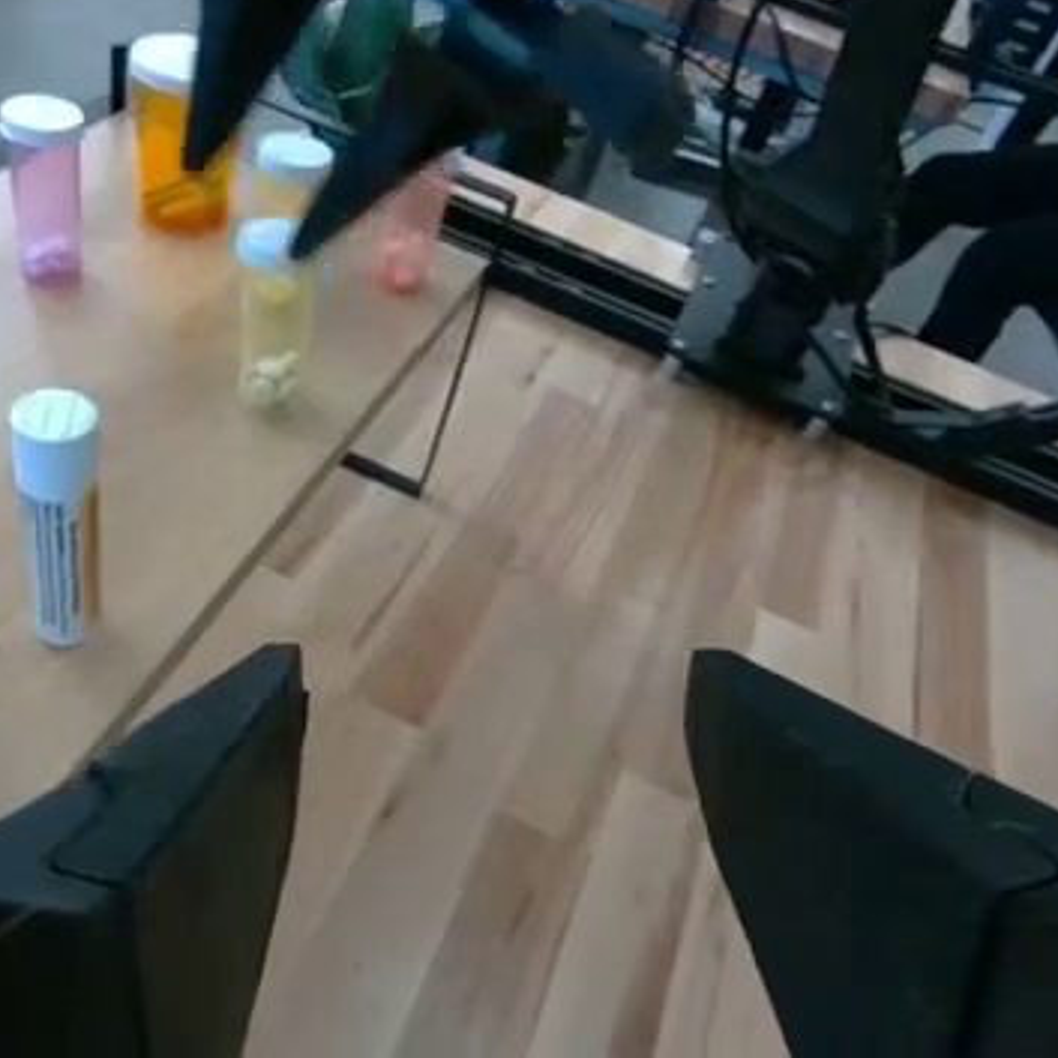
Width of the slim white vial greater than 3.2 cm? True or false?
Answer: false
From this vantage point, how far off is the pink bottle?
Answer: 34 cm
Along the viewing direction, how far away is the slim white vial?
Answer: 22 cm
